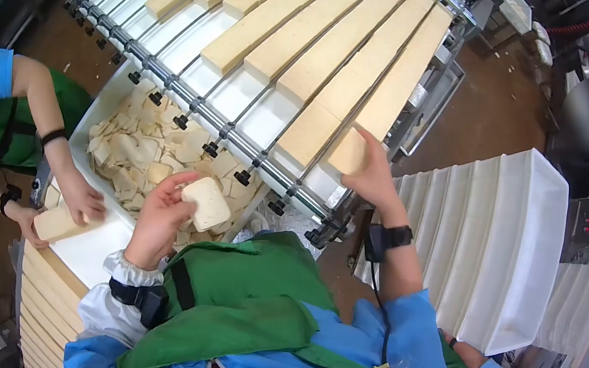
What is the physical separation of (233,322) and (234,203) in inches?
22.73

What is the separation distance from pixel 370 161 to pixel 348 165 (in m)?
0.045

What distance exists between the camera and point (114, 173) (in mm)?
678

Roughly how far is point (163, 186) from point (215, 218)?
0.092 m

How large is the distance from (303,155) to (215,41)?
1.089ft

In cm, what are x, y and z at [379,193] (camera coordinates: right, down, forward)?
(15.3, 1.7, 45.3)

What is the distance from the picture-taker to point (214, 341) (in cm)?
20.6

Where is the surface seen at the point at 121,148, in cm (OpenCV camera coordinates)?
(-52.7, -10.6, 65.9)

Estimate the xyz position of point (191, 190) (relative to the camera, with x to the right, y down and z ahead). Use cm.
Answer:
(-16.0, 1.1, 38.1)

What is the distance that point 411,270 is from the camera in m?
0.421

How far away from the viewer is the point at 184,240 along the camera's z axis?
2.514 feet

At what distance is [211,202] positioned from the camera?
1.264ft

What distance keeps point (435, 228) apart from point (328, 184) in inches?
27.05

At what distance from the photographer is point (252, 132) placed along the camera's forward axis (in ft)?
1.819

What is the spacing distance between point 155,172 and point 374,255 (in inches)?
24.50

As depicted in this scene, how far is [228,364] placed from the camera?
19.7 centimetres

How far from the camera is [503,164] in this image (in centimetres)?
66.6

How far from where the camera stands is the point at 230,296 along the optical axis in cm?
34.7
